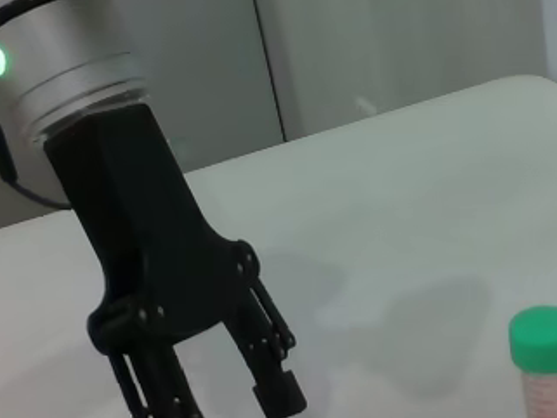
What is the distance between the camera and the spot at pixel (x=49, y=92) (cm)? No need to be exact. The spot at pixel (x=49, y=92) sits about 38 cm away.
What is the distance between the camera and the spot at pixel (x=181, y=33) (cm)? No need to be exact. The spot at pixel (x=181, y=33) sits about 188 cm away.
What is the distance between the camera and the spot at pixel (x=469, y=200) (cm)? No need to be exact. The spot at pixel (x=469, y=200) sits about 65 cm away.
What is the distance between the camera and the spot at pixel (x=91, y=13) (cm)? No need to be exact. The spot at pixel (x=91, y=13) sits about 39 cm away.
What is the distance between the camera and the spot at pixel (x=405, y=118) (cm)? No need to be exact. The spot at pixel (x=405, y=118) sits about 79 cm away.
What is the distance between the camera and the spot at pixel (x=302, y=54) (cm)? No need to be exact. The spot at pixel (x=302, y=54) sits about 180 cm away.
